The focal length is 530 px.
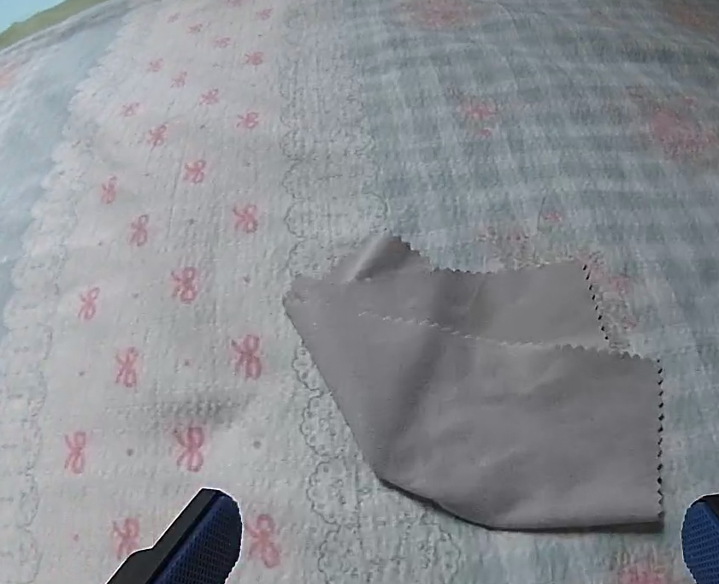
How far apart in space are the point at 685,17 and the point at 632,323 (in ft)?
0.844

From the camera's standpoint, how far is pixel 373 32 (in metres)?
0.273

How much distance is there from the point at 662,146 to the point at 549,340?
11.7cm

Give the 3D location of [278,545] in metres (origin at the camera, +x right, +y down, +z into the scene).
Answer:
(-0.026, 0.070, 0.137)

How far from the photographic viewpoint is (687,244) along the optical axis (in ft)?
0.556

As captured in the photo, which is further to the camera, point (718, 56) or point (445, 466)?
point (718, 56)

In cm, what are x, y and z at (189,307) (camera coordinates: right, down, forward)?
(-6.2, 0.4, 18.6)

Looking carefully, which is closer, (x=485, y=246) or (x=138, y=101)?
(x=485, y=246)

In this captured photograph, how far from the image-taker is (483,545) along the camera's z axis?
12.8 centimetres

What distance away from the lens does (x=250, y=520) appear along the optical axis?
14.2 cm

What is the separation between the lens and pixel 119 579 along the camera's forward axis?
0.078 meters

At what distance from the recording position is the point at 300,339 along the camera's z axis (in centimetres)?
17.1

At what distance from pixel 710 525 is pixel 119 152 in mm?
281

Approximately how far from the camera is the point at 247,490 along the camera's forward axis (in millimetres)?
147

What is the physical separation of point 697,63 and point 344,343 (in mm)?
251

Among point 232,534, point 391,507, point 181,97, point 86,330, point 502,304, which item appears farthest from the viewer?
point 181,97

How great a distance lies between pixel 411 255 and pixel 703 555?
0.427ft

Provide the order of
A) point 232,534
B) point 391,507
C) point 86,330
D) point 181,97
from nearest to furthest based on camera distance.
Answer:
point 232,534
point 391,507
point 86,330
point 181,97

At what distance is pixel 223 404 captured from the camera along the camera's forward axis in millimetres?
165

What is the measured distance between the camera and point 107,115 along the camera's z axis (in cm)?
27.0

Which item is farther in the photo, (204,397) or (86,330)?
(86,330)

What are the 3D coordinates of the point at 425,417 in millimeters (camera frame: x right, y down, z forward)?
(19, 36, 149)

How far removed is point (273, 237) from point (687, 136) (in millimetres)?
188
